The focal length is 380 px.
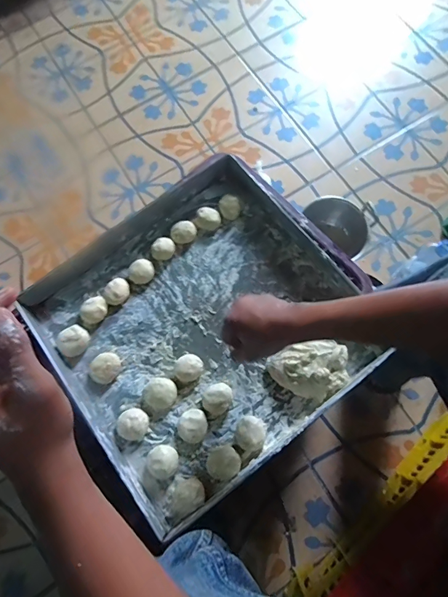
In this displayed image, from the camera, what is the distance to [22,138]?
3.735 ft

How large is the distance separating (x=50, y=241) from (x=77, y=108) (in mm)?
437

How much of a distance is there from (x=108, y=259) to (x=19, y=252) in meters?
0.48

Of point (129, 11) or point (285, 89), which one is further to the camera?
point (129, 11)

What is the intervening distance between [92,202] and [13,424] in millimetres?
869

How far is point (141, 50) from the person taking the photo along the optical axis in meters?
1.21

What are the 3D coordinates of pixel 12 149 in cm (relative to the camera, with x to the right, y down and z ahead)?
(-63.9, -45.1, 113.5)

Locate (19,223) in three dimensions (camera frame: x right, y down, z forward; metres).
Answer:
(-0.583, -0.213, 1.071)

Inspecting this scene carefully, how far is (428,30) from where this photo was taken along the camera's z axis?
3.821 ft

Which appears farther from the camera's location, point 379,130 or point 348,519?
point 379,130

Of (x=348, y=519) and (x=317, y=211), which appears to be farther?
(x=317, y=211)

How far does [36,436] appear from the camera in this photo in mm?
255

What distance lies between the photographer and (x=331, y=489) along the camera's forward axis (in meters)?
0.82

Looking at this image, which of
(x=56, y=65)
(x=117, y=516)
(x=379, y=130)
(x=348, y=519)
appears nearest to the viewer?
(x=117, y=516)

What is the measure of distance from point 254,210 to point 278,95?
62.4 centimetres

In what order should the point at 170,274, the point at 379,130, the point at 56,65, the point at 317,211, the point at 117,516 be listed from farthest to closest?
the point at 56,65 → the point at 379,130 → the point at 317,211 → the point at 170,274 → the point at 117,516

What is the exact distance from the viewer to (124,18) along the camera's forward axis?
1247 millimetres

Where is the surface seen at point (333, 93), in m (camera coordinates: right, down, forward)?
(0.338, -0.629, 1.154)

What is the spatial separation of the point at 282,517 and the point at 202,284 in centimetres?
53.7

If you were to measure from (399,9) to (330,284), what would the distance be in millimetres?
1078

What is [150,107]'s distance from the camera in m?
1.13

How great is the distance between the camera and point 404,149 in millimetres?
1052

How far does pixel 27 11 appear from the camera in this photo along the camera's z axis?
50.37 inches
